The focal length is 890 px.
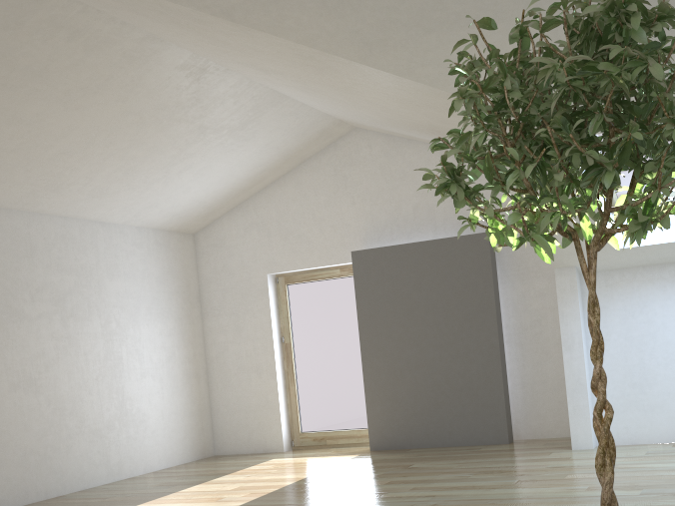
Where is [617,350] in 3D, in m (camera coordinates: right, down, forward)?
(2.62, 0.91, 8.09)

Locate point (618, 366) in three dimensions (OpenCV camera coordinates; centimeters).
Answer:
(263, 106, 808)

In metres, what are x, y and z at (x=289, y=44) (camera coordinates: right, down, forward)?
(-0.30, -1.31, 5.81)

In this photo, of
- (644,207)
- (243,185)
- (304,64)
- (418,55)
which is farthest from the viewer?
(243,185)

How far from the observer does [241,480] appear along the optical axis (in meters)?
8.39

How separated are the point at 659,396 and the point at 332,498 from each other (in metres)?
3.28

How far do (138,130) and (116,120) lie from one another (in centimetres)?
34

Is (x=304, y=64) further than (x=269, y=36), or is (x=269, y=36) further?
(x=304, y=64)

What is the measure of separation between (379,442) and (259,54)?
478 cm

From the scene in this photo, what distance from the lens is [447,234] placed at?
9813 mm

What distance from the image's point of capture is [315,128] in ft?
32.6

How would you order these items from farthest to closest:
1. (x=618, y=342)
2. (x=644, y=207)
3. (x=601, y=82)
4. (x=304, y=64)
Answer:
1. (x=618, y=342)
2. (x=304, y=64)
3. (x=644, y=207)
4. (x=601, y=82)

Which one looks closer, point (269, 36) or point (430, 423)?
point (269, 36)

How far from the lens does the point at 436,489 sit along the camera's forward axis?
21.8 feet

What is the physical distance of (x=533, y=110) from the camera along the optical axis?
2.13 metres

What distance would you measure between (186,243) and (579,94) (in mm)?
9436

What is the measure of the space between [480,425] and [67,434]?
4185 millimetres

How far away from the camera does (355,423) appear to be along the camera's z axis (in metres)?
10.4

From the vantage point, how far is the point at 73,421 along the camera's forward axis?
29.5 ft

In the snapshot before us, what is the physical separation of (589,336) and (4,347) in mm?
5437

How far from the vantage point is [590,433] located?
799 cm

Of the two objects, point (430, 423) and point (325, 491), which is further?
point (430, 423)

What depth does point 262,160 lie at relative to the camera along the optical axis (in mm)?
10118
